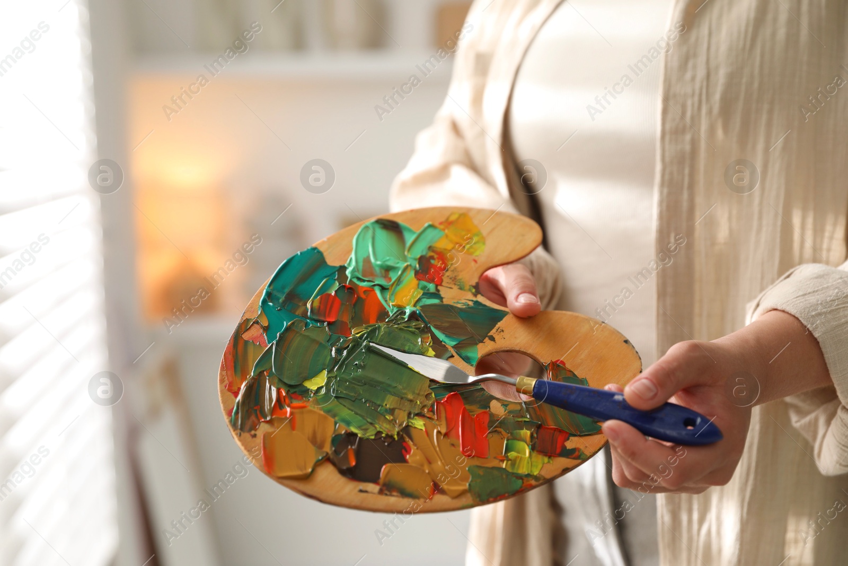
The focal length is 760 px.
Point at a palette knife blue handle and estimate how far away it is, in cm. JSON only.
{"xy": [621, 410], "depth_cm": 44.2}
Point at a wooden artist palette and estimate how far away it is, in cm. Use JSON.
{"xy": [381, 398], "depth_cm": 47.8}
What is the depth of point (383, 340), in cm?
51.1
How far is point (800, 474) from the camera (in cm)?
55.9
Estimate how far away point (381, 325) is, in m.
0.525
